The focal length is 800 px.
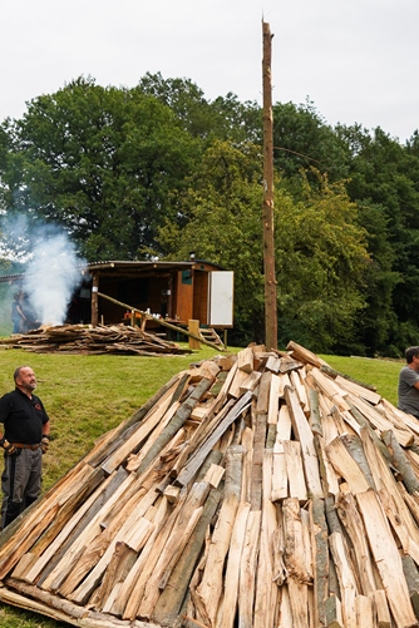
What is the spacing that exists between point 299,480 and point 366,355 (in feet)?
119

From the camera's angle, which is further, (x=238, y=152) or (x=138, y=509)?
(x=238, y=152)

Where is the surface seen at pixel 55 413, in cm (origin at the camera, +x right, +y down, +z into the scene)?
(-257, 166, 1361)

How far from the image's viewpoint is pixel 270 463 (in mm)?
6925

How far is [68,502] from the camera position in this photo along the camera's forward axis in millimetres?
7521

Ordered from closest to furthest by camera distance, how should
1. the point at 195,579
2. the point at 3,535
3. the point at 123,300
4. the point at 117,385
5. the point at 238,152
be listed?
the point at 195,579
the point at 3,535
the point at 117,385
the point at 123,300
the point at 238,152

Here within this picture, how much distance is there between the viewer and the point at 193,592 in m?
6.25

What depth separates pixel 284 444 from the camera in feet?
23.1

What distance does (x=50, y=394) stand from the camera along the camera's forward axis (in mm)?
14531

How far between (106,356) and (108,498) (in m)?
12.9

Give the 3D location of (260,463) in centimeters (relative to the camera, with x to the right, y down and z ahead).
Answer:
(45, 130, 698)

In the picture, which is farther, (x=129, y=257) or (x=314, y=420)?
(x=129, y=257)

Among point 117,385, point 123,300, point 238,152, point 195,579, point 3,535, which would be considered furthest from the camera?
point 238,152

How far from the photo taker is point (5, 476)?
28.7 feet

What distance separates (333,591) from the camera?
6110 mm

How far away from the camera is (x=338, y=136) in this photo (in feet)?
180

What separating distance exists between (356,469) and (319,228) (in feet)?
94.8

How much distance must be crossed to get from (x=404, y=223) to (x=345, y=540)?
144 ft

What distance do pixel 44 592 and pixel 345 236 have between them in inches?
1223

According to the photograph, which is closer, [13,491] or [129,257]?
[13,491]

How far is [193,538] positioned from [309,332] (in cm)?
3014

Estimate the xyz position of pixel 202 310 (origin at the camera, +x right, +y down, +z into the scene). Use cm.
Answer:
(-22, -14, 2786)
